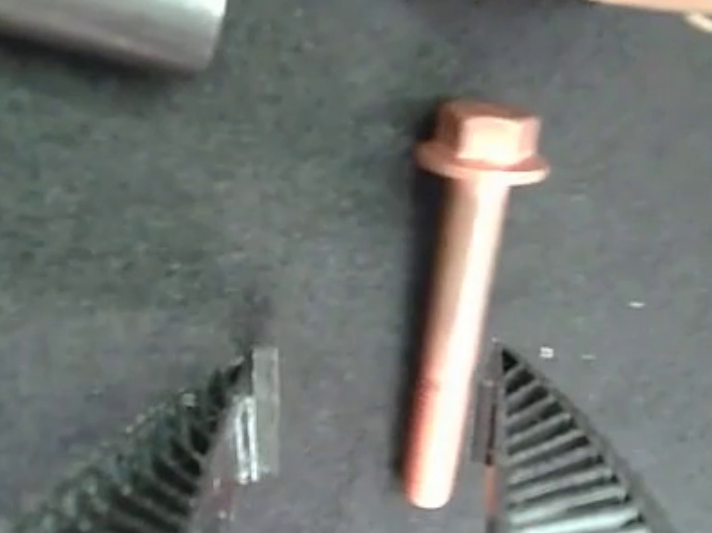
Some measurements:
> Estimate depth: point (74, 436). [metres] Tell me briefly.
0.125 m from the camera.
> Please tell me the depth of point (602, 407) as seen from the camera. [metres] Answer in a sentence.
I'd estimate 0.163 m.
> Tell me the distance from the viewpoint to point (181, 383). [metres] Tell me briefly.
0.129 m, roughly.
